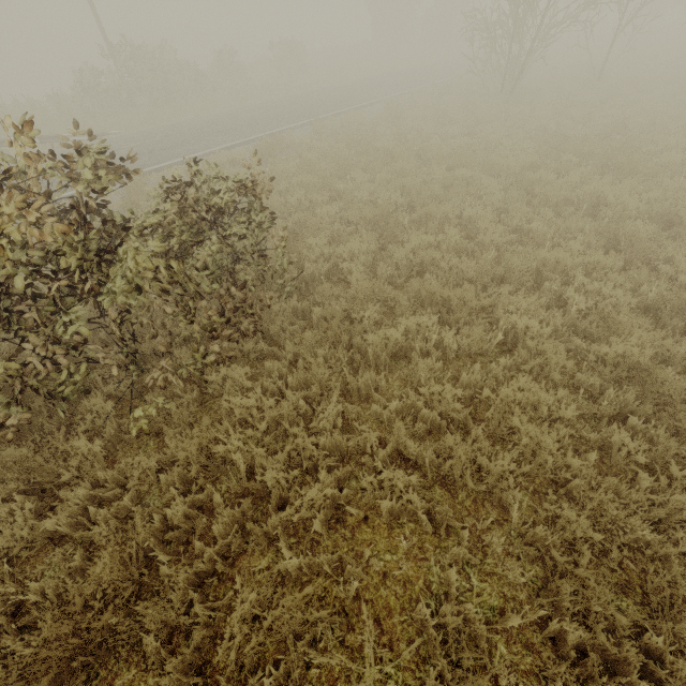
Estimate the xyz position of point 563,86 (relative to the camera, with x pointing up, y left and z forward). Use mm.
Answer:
(12302, -10556, 16438)

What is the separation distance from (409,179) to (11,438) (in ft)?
28.3

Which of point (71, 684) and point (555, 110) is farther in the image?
point (555, 110)

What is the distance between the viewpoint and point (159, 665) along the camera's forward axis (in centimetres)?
263

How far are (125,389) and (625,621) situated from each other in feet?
17.2

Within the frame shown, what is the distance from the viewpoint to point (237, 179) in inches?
174

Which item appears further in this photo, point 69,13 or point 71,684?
point 69,13

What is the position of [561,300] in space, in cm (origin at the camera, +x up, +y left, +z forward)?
(67, -346, 543)

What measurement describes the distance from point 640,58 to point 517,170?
890 inches

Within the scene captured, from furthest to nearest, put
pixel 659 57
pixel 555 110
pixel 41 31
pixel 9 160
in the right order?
pixel 41 31 → pixel 659 57 → pixel 555 110 → pixel 9 160

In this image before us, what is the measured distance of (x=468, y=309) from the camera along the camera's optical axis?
483 centimetres

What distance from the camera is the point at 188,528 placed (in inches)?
130

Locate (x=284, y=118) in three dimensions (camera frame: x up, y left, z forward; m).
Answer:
(10.73, 2.79, 16.39)

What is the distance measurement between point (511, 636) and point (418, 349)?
9.51 feet

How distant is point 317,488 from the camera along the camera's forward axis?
3.21m

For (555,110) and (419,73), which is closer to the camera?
(555,110)

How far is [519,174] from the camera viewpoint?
8.81m

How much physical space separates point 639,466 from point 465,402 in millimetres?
1763

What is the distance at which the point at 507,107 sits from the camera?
14.0m

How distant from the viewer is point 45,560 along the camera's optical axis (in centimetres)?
315

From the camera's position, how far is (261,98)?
2334 cm

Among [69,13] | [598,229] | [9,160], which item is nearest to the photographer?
[9,160]
